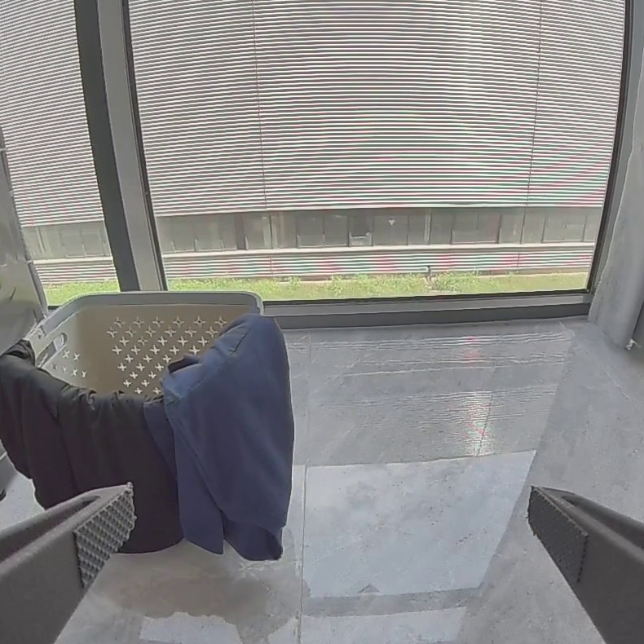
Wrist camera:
- Thinking about the black garment at (71, 438), would the basket at (109, 342) need to go farther away from the camera or closer to the camera to end up in the same spot?
- Closer
- Considering only width, is the blue cloth at (223, 430) narrow enough to pass between fingers opened to 0.4 meters?
- Yes
- Is the blue cloth at (223, 430) at a smaller or larger distance from the camera than the basket at (109, 342)? Say closer or farther.
- Closer
- From the viewpoint of the camera, is the basket at (109, 342) to the right or left of the blue cloth at (223, 430)?
- Left
